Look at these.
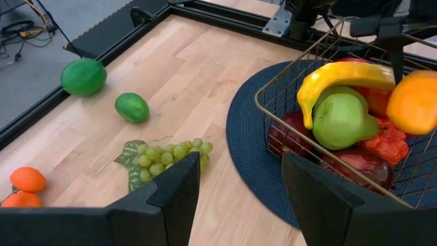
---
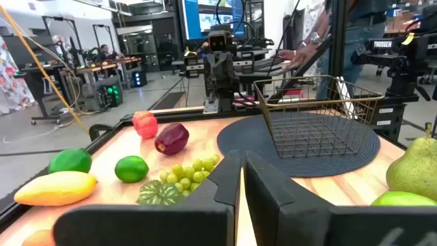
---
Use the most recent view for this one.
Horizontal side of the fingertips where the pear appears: right
